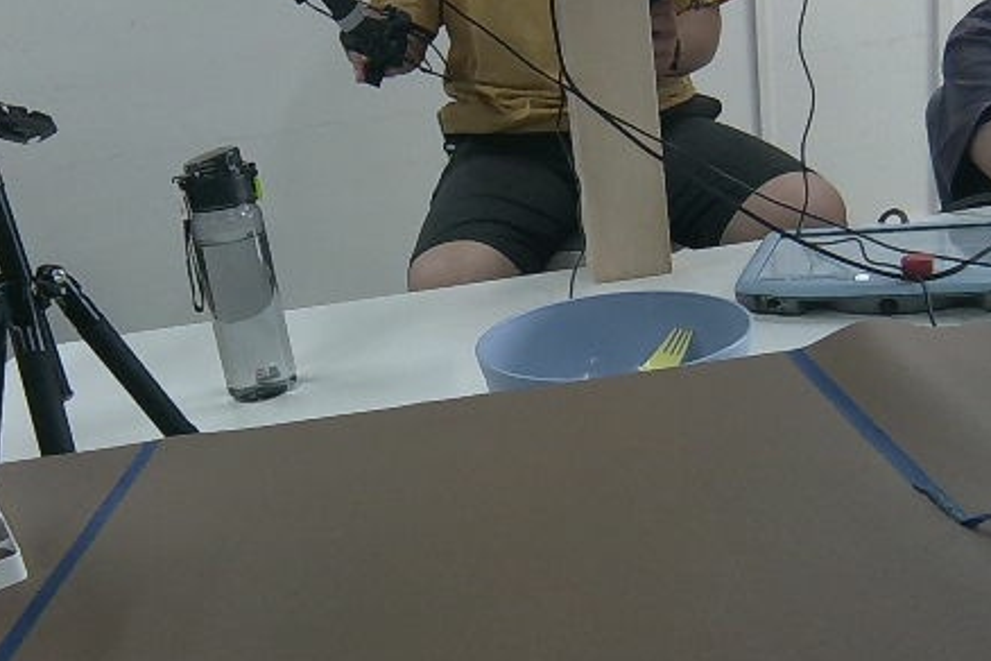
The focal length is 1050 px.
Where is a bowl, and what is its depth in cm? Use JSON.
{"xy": [587, 338], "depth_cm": 82.0}
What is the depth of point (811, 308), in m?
1.009
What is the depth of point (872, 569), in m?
0.411
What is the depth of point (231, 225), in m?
0.951
